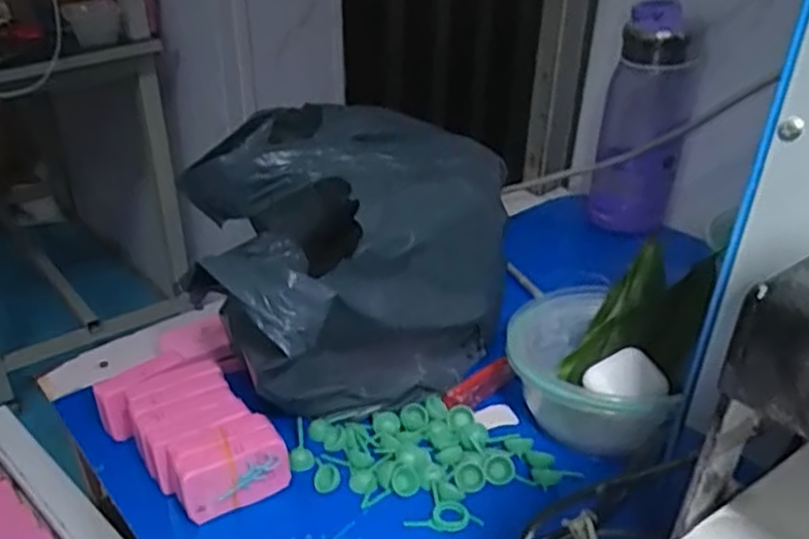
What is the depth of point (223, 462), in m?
0.472
